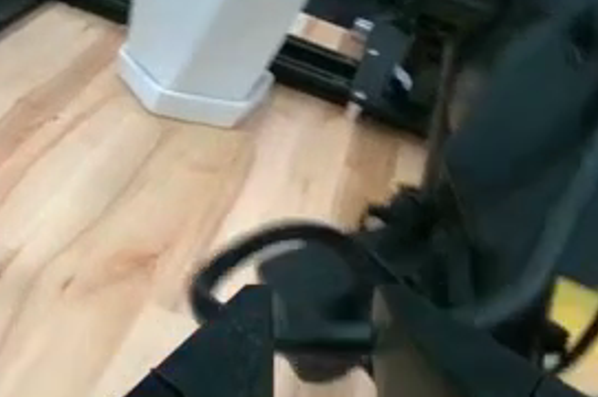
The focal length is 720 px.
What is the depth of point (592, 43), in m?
0.175
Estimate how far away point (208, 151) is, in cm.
55.7
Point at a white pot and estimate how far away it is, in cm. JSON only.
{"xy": [215, 12], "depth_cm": 51.7}
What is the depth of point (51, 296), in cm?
40.3
